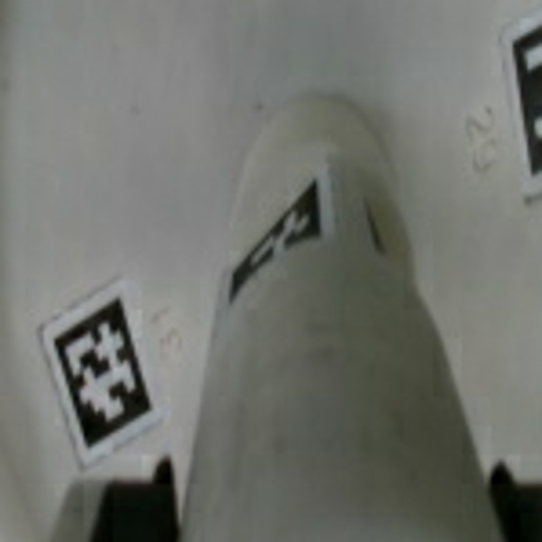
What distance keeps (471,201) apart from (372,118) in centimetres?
2.7

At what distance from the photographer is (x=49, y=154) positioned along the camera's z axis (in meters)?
0.148

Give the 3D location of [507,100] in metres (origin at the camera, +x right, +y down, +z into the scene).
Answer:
(0.057, -0.023, 0.136)

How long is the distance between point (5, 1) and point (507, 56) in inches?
4.76

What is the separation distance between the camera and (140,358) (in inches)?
6.22

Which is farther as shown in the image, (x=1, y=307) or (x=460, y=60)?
(x=1, y=307)

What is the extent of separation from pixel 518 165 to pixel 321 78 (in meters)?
0.050

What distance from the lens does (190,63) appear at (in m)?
0.141

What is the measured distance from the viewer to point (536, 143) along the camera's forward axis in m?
0.137

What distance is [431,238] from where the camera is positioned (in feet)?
0.474

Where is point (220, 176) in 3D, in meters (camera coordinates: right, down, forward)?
(-0.013, -0.014, 0.146)

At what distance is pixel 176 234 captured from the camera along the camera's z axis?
5.91 inches

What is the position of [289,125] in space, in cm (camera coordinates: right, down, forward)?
(0.4, -2.0, 13.7)

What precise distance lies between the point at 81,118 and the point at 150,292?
1.20 inches

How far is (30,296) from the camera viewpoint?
157mm

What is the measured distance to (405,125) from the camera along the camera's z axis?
0.139m

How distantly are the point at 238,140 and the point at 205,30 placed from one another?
0.056ft

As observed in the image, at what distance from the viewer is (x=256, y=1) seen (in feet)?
0.447

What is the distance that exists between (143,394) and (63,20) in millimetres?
59

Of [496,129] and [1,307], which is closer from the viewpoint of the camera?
[496,129]
